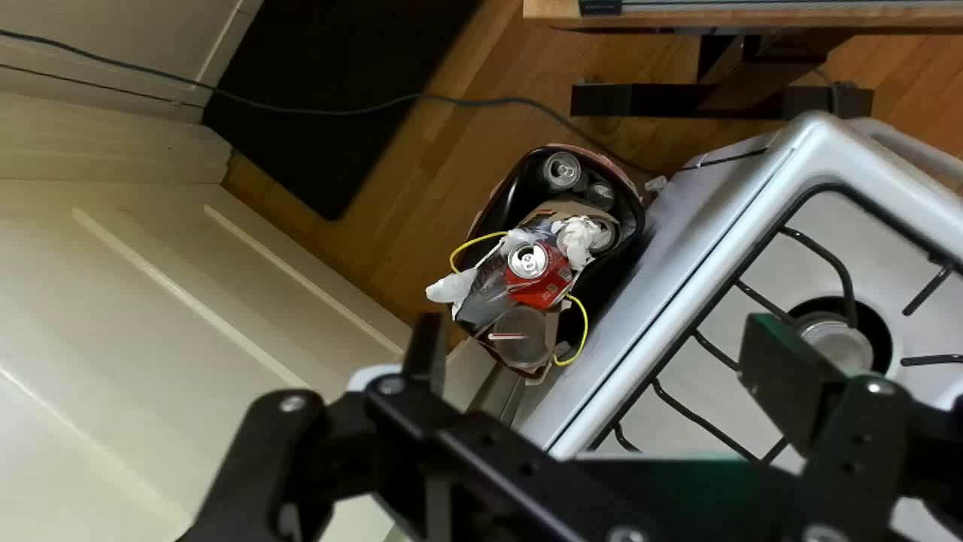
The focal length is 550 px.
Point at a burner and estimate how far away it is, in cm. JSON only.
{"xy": [858, 348], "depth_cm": 47.7}
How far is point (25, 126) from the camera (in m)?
1.04
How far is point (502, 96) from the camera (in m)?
1.45
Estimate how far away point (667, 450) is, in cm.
52.9
